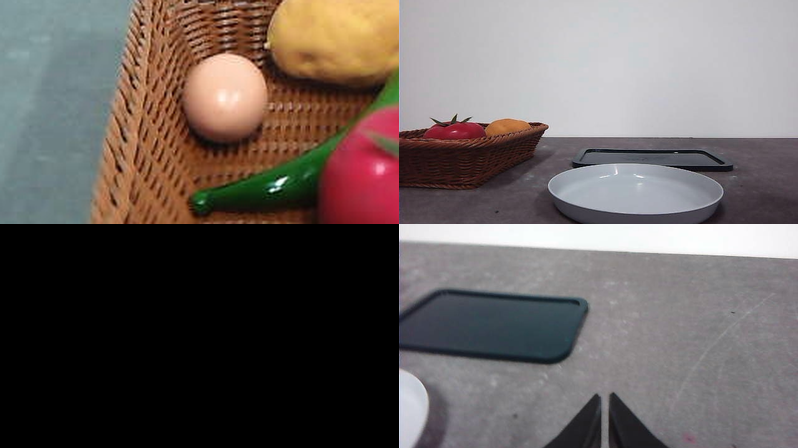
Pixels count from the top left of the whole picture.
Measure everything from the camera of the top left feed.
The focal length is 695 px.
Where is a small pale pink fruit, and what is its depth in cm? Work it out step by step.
Position in the image: (224, 95)
Edges: (224, 52), (224, 143)
Apparent size = 143 - 52 = 91 px
Physical size ~ 4.7 cm
Distance = focal length * physical size / apparent size = 695 * 4.7 / 91 = 35.9 cm
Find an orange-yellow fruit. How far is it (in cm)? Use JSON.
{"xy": [352, 22], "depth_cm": 37.0}
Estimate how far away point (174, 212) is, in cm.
29.6
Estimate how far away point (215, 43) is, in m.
0.437
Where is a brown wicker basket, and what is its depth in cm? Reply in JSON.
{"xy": [134, 166], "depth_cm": 26.3}
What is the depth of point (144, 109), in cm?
30.2
